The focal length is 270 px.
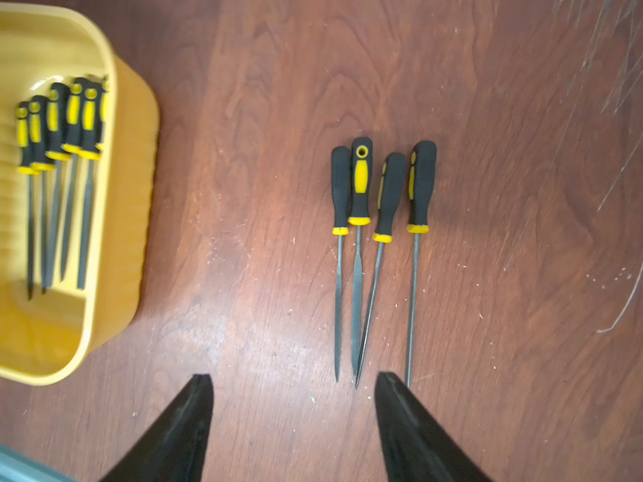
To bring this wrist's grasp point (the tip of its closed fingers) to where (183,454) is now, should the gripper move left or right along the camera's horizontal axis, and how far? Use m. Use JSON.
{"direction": "left", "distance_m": 0.026}

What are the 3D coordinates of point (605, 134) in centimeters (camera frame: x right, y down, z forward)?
(19.5, -6.9, 20.7)

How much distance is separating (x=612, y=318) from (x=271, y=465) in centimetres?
28.4

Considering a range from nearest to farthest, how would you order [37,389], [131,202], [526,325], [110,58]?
[110,58] < [131,202] < [526,325] < [37,389]

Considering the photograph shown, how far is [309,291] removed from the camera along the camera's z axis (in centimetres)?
22.4

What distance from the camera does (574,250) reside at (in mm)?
213

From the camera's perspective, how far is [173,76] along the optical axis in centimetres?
21.9

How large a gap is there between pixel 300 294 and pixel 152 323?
0.460 ft

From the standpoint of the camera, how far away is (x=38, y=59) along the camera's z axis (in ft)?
0.689

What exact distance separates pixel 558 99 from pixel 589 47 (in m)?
0.036

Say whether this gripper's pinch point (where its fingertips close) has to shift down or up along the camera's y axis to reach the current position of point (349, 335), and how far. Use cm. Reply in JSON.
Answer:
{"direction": "down", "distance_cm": 2.3}

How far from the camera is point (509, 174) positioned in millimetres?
211

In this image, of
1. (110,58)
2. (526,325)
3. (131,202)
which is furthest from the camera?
(526,325)

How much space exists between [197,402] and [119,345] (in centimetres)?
23.1

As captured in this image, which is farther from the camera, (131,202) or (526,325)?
(526,325)

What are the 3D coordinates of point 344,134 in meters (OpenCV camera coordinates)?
(0.017, -0.079, 0.215)

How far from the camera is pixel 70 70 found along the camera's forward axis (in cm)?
22.1

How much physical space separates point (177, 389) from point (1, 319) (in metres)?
0.170

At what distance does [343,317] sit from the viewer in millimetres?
224

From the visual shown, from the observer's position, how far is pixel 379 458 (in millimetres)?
230

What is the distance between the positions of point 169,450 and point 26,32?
0.300 metres

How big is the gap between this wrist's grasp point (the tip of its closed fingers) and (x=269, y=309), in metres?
0.137

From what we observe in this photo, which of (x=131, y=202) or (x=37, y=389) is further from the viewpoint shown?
(x=37, y=389)

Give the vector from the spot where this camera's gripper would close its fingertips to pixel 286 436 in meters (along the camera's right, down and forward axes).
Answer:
(-0.023, 0.108, 0.138)

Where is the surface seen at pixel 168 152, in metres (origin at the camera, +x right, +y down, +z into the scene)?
(-0.134, -0.072, 0.224)

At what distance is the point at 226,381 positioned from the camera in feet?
0.768

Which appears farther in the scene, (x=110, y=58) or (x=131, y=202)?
(x=131, y=202)
